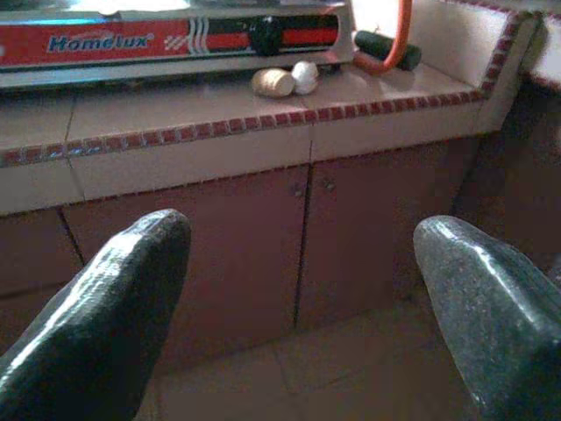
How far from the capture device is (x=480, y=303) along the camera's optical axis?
2.75 inches

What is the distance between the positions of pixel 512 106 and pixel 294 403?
74.5 centimetres

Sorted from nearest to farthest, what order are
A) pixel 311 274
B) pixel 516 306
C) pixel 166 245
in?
pixel 516 306
pixel 166 245
pixel 311 274

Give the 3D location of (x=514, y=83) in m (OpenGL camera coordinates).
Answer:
(0.370, 0.188, -0.549)

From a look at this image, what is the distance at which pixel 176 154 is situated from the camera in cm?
42.3

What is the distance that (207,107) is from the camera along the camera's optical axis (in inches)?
18.02

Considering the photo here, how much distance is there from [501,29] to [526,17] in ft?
0.097

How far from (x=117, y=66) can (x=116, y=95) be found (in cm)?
4.0

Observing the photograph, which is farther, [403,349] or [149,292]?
[403,349]

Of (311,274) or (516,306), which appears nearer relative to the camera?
(516,306)

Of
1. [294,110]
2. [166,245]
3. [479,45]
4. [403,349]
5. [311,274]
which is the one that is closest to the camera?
[166,245]

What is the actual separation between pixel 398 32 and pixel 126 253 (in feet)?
1.688

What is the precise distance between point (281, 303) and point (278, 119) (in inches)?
19.01

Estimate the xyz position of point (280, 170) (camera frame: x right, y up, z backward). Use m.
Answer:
(0.002, 0.052, -0.540)

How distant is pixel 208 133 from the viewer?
1.389 feet

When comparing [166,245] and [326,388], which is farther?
[326,388]

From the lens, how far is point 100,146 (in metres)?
0.390

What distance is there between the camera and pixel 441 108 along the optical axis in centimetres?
53.2

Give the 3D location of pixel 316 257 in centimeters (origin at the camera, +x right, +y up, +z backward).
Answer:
(7.7, -10.9, -73.0)

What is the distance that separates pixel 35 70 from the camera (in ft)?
1.393

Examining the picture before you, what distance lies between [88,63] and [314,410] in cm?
80.0

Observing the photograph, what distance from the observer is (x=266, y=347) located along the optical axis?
2.905ft

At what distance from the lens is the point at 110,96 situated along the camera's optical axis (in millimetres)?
470
